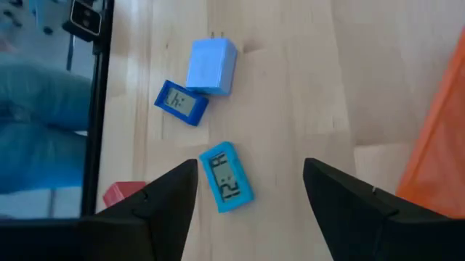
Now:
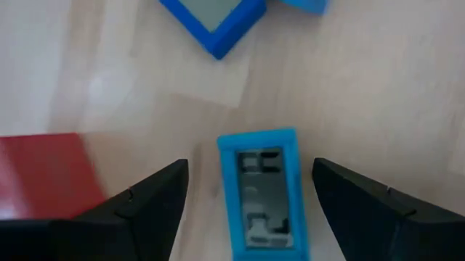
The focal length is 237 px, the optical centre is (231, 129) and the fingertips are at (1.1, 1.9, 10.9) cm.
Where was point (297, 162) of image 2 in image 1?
[232, 155]
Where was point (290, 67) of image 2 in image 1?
[225, 120]
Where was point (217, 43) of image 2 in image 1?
[191, 120]
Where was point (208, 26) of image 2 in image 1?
[186, 114]
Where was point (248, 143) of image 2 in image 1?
[212, 153]
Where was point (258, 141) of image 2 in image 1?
[215, 151]
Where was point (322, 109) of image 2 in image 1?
[241, 132]
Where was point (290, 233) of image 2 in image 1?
[239, 188]
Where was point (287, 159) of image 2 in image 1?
[228, 155]
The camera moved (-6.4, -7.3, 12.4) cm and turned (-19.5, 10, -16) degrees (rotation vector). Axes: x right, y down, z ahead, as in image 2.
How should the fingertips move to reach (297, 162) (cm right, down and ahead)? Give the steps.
In image 1: (232, 155)
Lens distortion: small
Without the rotation = (232, 155) rotated by (19.5, -10, 16) degrees = (194, 67)
Parallax in x = 194 - 297 = -103 px
Pixels from centre = 194 - 231 = -37 px
Depth = (focal length · move right - pixels from centre · move ahead) / parallax = (237 · (-6.4) - (-37) · 12.4) / (-103) = (-1516.8 - (-458.8)) / (-103) = -1058 / (-103) = 10.3 cm
Right of the camera = (x - centre x) · depth / focal length = (297 - 231) · 10.3 / 237 = 2.9 cm
Down from the camera = (y - centre y) · depth / focal length = (162 - 129) · 10.3 / 237 = 1.4 cm
Offset = (right, down, depth) - fingertips = (2.9, 1.4, 10.3) - (1.1, 1.9, 10.9) = (1.8, -0.5, -0.6) cm
Between the fingers? yes
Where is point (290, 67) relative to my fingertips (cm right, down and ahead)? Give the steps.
In image 1: (225, 120)
Lens distortion: small
Without the rotation = (225, 120) rotated by (19.5, -10, 16) degrees = (196, 27)
Parallax in x = 196 - 290 = -94 px
Pixels from centre = 196 - 231 = -35 px
Depth = (focal length · move right - pixels from centre · move ahead) / parallax = (237 · (-6.4) - (-35) · 12.4) / (-94) = (-1516.8 - (-434)) / (-94) = -1082.8 / (-94) = 11.5 cm
Right of the camera = (x - centre x) · depth / focal length = (290 - 231) · 11.5 / 237 = 2.9 cm
Down from the camera = (y - centre y) · depth / focal length = (67 - 129) · 11.5 / 237 = -3.0 cm
Offset = (right, down, depth) - fingertips = (2.9, -3.0, 11.5) - (1.1, 1.9, 10.9) = (1.8, -4.9, 0.6) cm
Between the fingers? no
